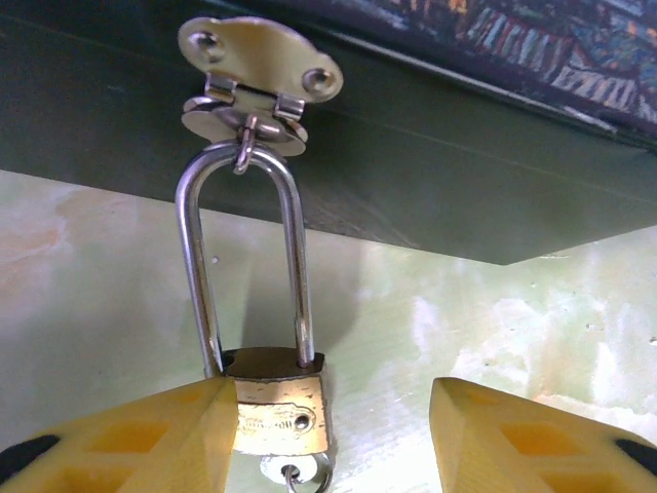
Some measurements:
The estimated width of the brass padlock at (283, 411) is 25 mm.
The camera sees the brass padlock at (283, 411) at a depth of 97 mm.
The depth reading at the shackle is 71 mm.
